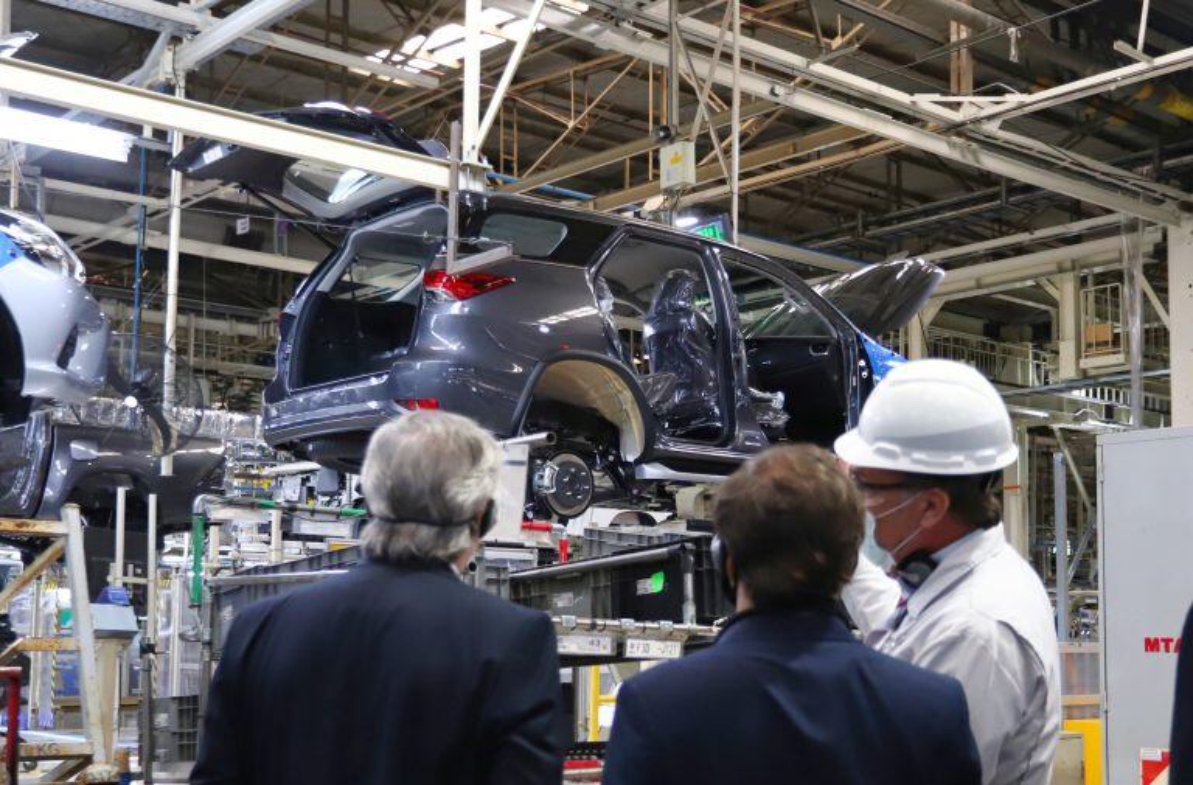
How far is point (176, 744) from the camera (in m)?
7.574
